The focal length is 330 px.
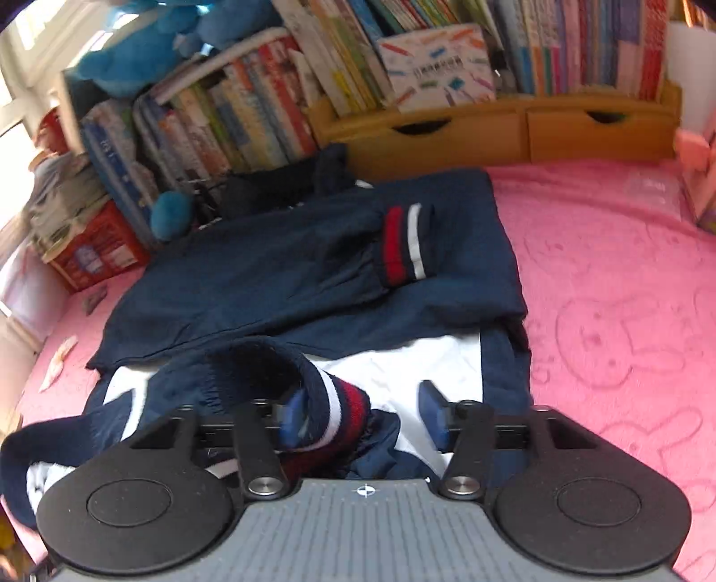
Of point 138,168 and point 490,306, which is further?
point 138,168

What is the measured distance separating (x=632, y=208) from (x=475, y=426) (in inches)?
12.51

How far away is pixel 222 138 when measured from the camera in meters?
0.404

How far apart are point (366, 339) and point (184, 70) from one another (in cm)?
43.2

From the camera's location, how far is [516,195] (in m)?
0.312

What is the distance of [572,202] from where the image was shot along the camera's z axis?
11.12 inches

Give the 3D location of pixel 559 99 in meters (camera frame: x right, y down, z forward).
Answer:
(0.222, -0.240, 0.281)

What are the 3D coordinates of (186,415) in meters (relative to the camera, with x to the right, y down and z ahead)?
(-0.049, 0.030, 0.080)

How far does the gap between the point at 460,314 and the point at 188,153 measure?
448mm

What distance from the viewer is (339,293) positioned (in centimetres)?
25.9

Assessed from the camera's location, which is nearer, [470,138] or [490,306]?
[490,306]

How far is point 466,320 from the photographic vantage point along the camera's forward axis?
0.205 meters

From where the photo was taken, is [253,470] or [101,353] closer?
[253,470]

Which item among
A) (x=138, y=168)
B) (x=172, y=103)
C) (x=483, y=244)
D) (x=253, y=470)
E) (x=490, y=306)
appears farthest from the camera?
(x=138, y=168)

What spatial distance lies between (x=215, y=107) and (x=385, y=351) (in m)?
0.417

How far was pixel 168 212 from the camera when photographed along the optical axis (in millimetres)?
422

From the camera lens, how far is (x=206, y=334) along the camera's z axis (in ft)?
0.888

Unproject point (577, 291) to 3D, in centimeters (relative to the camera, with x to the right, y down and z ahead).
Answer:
(16.0, -1.3, 21.8)

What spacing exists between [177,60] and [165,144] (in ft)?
0.435

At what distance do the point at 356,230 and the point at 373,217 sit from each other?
0.019 meters

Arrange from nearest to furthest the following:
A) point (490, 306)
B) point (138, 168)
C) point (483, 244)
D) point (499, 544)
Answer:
point (499, 544) → point (490, 306) → point (483, 244) → point (138, 168)

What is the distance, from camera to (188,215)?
17.47 inches

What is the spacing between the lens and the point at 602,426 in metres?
0.151
